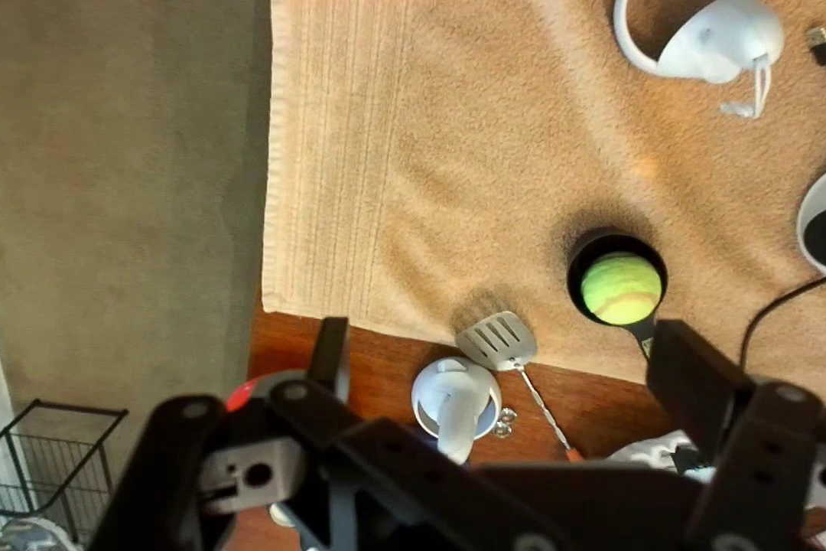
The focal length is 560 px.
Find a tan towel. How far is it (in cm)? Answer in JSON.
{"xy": [472, 167], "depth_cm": 48.9}
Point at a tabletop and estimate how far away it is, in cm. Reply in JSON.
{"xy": [388, 368], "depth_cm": 59.2}
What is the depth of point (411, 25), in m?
0.45
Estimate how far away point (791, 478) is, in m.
0.08
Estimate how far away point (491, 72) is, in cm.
45.4
